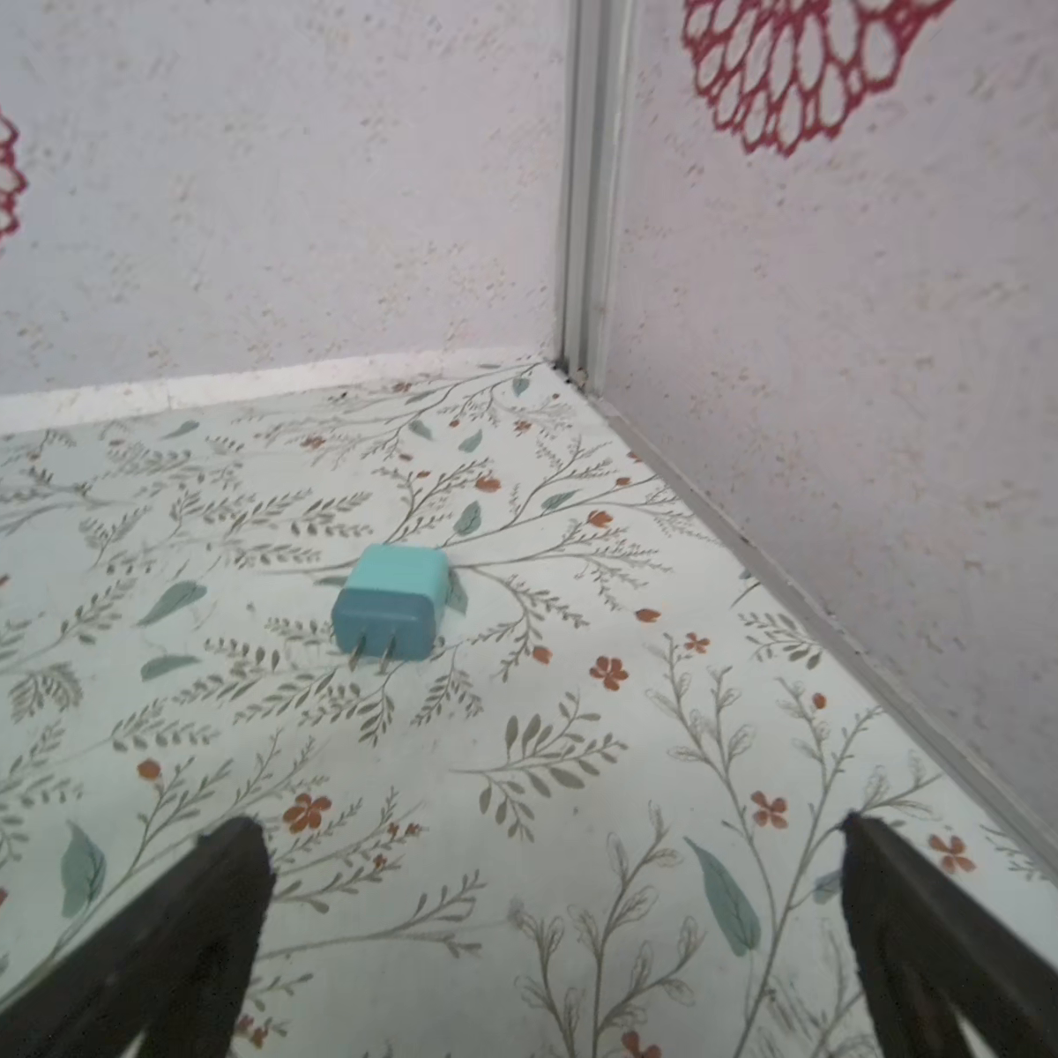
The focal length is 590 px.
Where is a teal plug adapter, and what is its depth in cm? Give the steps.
Pixel: (393, 601)
Edges: (379, 657), (403, 545)
Span in the image = sqrt((403 - 379)**2 + (657 - 545)**2) = 115 px
Actual span ~ 5.0 cm
Distance = focal length * actual span / span in the image = 590 * 5.0 / 115 = 25.7 cm
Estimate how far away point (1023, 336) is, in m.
0.241
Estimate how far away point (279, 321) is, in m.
0.470
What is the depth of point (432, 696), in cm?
25.1
